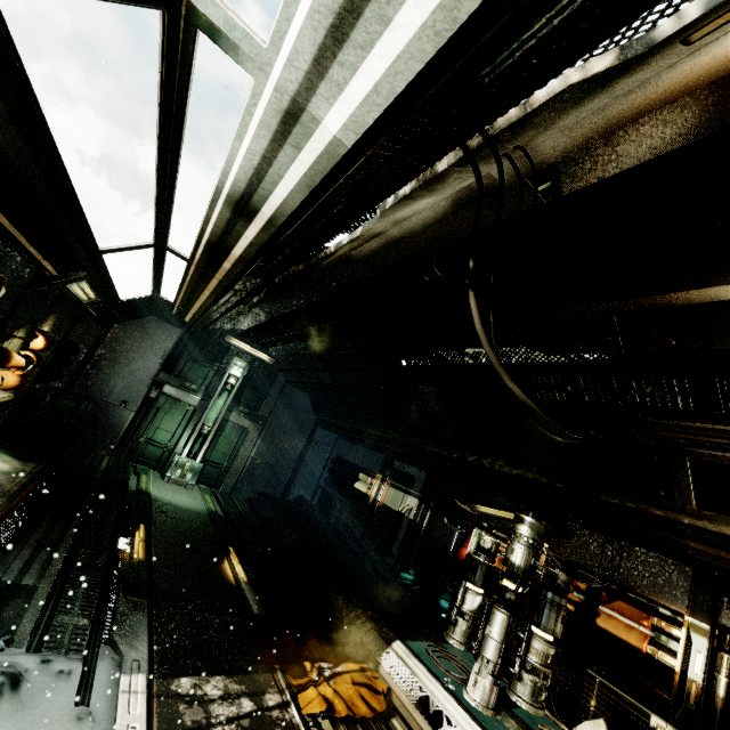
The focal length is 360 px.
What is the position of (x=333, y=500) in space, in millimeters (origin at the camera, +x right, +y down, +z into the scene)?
(-1049, 4519, 12203)

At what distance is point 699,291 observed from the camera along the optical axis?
2.71 meters

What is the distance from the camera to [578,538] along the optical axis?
5902 mm

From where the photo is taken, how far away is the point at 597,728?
4.24m

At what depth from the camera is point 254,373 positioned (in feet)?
40.2

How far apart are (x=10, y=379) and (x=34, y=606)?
361 cm

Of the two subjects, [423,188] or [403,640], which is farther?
[403,640]

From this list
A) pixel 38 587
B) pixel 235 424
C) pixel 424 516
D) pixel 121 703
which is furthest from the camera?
pixel 235 424

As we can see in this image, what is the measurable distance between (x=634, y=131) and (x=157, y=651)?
19.7ft

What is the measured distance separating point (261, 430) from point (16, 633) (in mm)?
9028

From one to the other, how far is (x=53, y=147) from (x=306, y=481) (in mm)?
12168

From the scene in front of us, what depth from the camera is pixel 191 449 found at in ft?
35.9

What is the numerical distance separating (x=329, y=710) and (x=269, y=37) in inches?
219

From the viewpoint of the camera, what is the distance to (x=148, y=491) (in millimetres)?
8766

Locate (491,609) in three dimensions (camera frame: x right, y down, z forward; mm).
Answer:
(1717, 3333, 4973)

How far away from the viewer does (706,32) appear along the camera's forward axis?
1.45m

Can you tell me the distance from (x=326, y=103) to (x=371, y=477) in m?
10.4

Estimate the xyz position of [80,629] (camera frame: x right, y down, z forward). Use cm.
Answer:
(-287, 266, 368)

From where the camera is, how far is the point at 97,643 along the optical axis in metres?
3.54

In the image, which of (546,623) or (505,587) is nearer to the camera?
(546,623)

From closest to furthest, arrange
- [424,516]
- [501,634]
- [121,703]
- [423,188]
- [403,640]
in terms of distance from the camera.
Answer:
[423,188], [121,703], [501,634], [403,640], [424,516]

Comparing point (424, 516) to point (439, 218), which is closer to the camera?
point (439, 218)

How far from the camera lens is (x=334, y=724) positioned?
394cm
